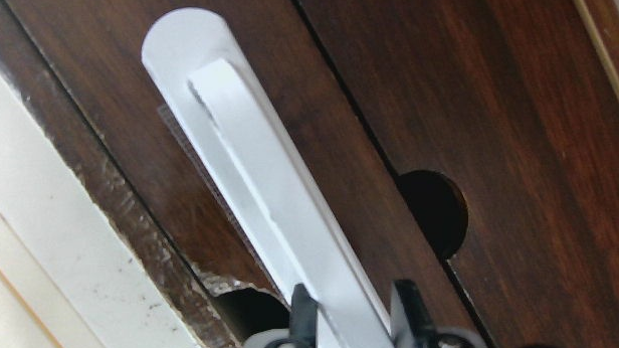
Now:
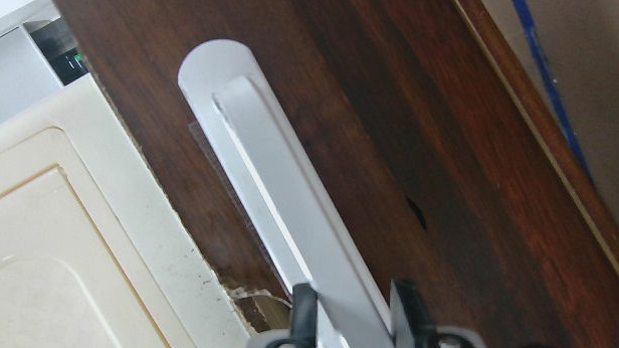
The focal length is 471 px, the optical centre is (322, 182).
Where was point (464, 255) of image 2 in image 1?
[515, 252]
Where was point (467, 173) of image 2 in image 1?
[525, 139]
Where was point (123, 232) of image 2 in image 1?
[14, 238]
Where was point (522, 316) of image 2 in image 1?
[580, 324]
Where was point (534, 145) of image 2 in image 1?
[612, 99]
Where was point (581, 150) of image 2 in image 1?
out of view
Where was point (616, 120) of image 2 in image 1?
out of view
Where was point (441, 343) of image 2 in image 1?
on the gripper
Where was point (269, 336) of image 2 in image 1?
on the gripper
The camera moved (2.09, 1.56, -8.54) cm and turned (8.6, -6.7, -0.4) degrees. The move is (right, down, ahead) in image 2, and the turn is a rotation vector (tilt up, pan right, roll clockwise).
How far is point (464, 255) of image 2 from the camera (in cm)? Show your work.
Same point in image 1: (515, 252)
Lens distortion: small
Without the rotation = (515, 252) rotated by (-8.6, 6.7, 0.4) degrees = (591, 335)
Parallax in x = 591 - 464 = 127 px
Pixels from centre = 591 - 322 = 269 px
Depth = (focal length * move right - pixels from centre * move ahead) / parallax = (471 * 2.09 - 269 * (-8.54)) / 127 = (984.39 - (-2297.26)) / 127 = 3281.65 / 127 = 25.8 cm
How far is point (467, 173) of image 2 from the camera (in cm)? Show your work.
Same point in image 1: (525, 139)
Lens distortion: small
Without the rotation = (525, 139) rotated by (-8.6, 6.7, 0.4) degrees = (594, 211)
Parallax in x = 594 - 467 = 127 px
Pixels from centre = 594 - 322 = 272 px
Depth = (focal length * move right - pixels from centre * move ahead) / parallax = (471 * 2.09 - 272 * (-8.54)) / 127 = (984.39 - (-2322.88)) / 127 = 3307.27 / 127 = 26.0 cm
